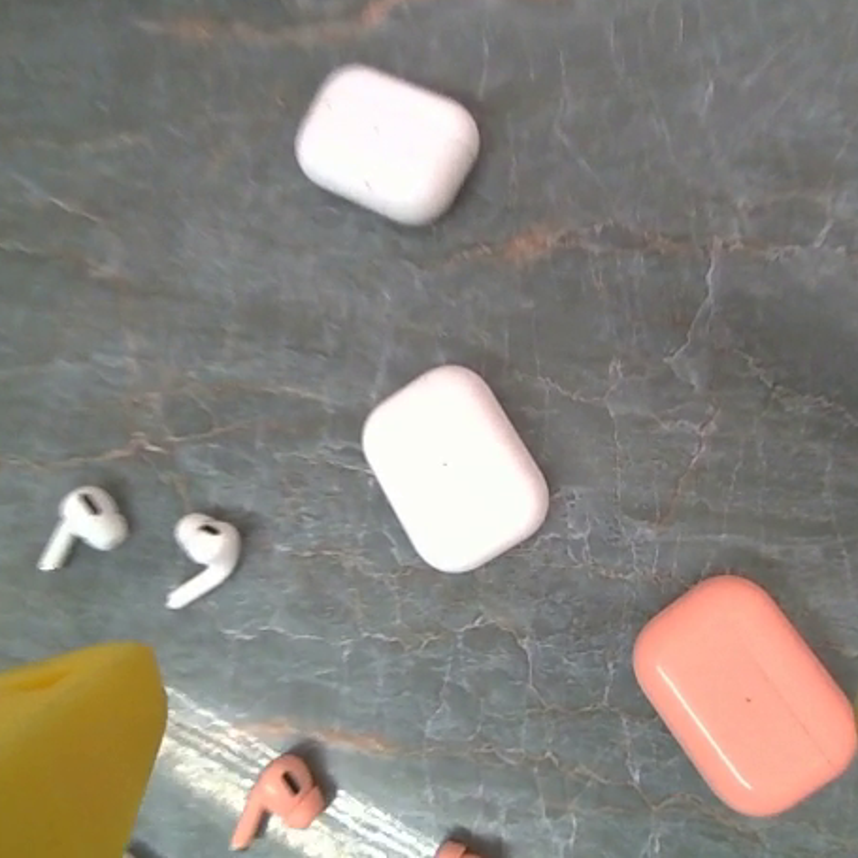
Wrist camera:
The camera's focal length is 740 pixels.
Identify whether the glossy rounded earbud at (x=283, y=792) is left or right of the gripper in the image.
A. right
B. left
B. left
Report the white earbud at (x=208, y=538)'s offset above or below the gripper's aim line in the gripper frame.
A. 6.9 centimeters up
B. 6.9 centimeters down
B. 6.9 centimeters down
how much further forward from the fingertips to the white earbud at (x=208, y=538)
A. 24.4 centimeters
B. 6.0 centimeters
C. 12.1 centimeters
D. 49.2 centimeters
C. 12.1 centimeters
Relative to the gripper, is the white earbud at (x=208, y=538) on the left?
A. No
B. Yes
B. Yes
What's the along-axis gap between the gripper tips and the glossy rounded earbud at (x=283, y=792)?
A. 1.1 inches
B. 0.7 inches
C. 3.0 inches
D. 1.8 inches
C. 3.0 inches
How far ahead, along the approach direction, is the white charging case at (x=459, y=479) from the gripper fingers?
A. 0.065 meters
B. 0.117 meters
B. 0.117 meters
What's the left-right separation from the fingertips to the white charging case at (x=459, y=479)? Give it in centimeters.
1.5 centimeters to the left
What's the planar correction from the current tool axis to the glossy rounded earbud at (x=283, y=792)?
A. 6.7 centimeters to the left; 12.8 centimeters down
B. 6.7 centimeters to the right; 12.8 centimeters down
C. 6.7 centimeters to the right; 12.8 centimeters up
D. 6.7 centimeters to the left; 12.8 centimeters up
A. 6.7 centimeters to the left; 12.8 centimeters down
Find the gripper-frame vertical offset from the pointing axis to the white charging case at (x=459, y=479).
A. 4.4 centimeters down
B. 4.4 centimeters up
A. 4.4 centimeters down
